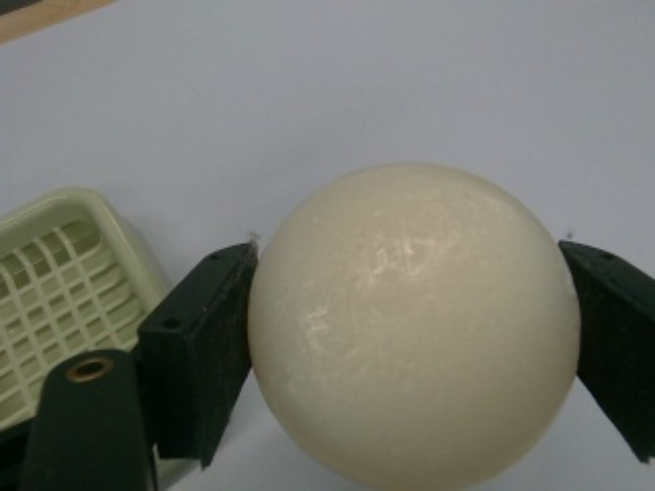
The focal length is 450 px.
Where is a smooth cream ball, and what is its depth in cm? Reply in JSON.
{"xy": [416, 311], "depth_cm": 7.3}
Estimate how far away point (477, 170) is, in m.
0.233
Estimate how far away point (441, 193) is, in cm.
8.2
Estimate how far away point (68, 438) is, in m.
0.052
